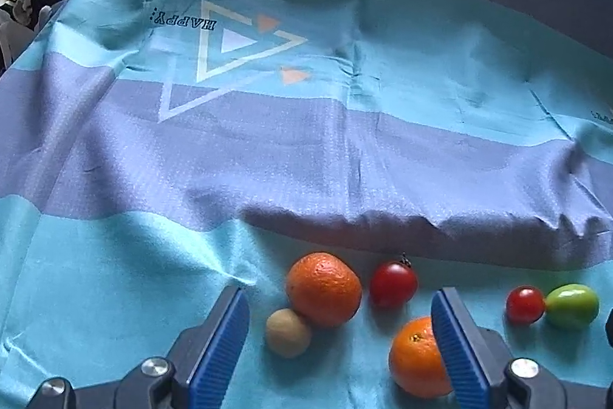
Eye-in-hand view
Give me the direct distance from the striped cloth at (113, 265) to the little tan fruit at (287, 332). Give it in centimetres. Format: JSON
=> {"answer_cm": 11.8}
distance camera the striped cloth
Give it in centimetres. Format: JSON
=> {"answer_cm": 19.7}
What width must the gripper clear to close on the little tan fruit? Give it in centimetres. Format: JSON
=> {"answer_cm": 2.7}
